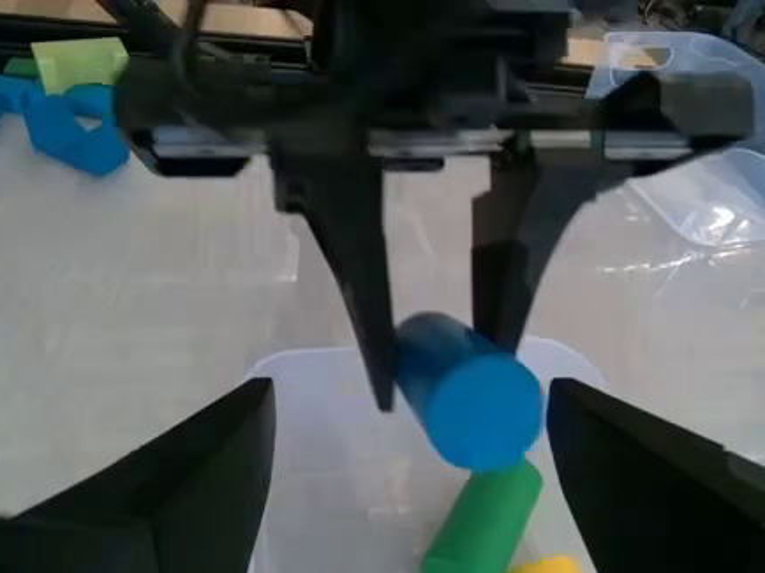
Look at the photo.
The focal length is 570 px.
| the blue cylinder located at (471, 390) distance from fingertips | 0.033 meters |
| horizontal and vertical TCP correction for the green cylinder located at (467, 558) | right by 0.032 meters, then down by 0.106 meters |
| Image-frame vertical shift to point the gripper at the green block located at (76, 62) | up |
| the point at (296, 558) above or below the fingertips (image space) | below |
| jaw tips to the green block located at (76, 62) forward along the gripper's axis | 0.352 meters |
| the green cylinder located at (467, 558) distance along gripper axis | 0.074 meters |
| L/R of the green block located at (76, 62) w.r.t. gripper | left |
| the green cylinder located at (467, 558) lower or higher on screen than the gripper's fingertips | lower |
